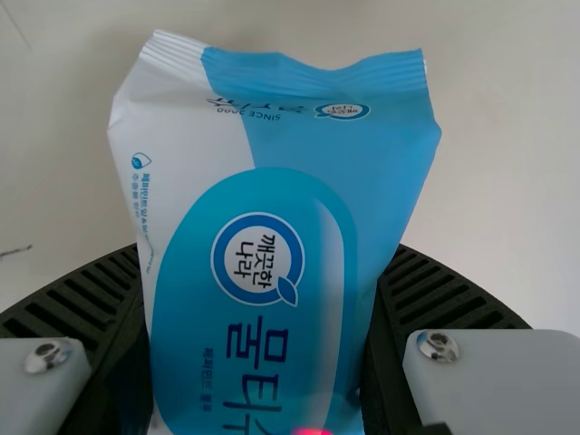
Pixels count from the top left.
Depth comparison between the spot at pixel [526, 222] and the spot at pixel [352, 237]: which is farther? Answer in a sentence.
Comparing the spot at pixel [526, 222] with the spot at pixel [352, 237], the object at greater depth is the spot at pixel [526, 222].
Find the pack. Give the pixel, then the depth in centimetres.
[271, 199], 8cm
